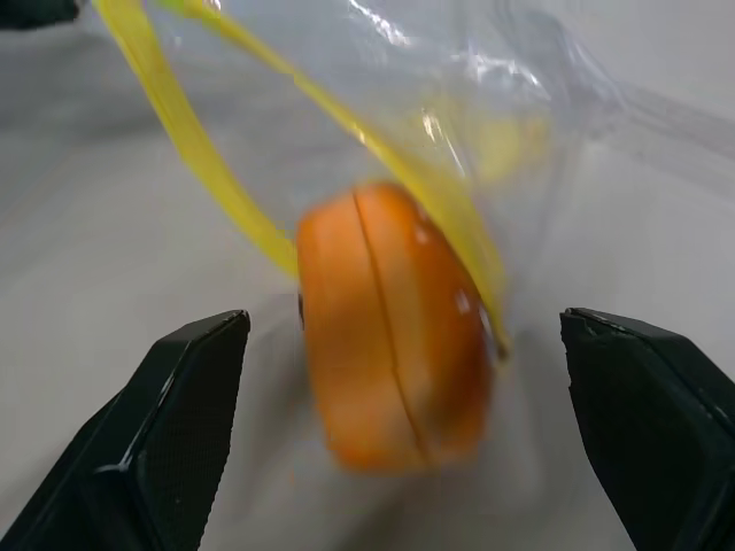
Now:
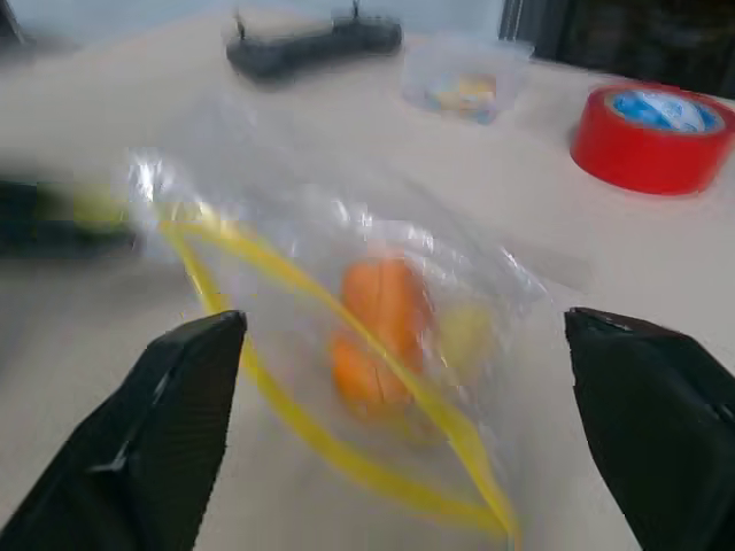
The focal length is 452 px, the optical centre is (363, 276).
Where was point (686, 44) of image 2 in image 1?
out of view
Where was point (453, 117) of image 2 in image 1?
out of view
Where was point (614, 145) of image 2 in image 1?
out of view
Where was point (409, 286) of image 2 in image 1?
moved
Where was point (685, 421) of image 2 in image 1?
on the gripper
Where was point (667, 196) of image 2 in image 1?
out of view
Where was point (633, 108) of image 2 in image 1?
out of view
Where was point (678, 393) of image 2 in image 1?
on the gripper
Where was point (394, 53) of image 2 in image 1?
out of view
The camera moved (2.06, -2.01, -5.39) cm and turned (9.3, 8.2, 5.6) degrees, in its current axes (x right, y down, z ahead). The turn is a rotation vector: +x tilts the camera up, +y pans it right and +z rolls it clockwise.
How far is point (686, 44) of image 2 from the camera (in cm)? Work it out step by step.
Match in image 1: out of view, so can't triangulate
Estimated depth ≈ 85.9 cm
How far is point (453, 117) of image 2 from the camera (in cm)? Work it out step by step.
Match in image 1: out of view, so can't triangulate
Estimated depth ≈ 39.3 cm
